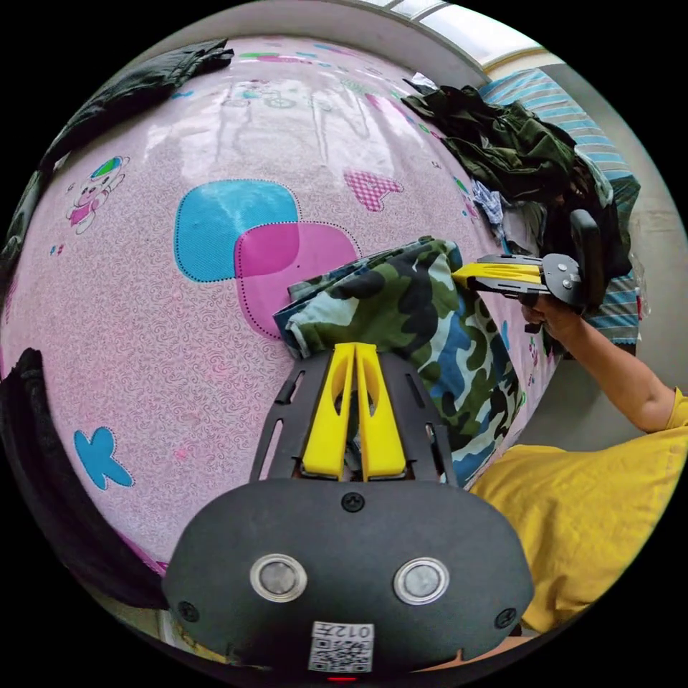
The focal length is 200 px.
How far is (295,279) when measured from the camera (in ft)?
0.723

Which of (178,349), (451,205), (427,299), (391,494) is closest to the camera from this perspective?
(391,494)

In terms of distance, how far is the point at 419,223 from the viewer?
30.8cm

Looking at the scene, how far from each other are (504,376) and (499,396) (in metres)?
0.039

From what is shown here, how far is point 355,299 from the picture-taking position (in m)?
0.193

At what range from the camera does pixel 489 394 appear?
0.924ft

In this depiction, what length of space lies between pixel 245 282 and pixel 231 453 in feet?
0.625

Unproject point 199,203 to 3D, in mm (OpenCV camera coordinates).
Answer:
(-181, -180, 166)

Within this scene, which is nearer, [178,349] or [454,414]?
[178,349]

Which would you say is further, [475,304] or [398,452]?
[475,304]

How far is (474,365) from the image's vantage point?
10.47 inches

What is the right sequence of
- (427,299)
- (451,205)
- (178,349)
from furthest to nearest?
(451,205) → (427,299) → (178,349)

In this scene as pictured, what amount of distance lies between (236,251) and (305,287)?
9.2cm

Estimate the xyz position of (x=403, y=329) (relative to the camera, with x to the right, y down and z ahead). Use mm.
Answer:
(65, -24, 222)

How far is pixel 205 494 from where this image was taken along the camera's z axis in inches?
6.51

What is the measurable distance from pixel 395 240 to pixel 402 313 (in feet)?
0.474

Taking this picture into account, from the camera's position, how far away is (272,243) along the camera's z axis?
0.209 m

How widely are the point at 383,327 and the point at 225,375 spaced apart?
177 millimetres

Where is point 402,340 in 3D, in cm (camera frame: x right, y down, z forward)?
(6.3, -1.0, 22.1)

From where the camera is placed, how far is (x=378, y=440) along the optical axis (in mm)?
71

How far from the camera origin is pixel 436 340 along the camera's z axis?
0.775 ft

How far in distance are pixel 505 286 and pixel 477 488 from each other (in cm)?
50.3

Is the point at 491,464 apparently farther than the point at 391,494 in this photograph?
Yes
